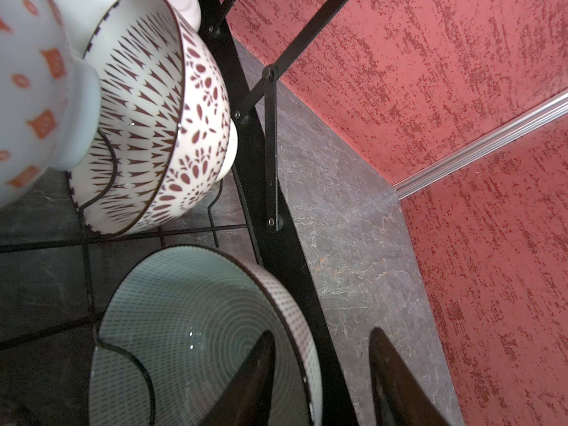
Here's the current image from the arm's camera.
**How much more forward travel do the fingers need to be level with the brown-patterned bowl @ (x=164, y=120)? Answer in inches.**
approx. 4.4 in

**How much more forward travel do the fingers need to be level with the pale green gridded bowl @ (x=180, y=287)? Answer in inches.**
approx. 1.1 in

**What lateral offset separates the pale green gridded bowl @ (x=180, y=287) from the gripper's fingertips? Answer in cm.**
left 6.7 cm

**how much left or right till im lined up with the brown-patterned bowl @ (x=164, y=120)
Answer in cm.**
left 10.5 cm

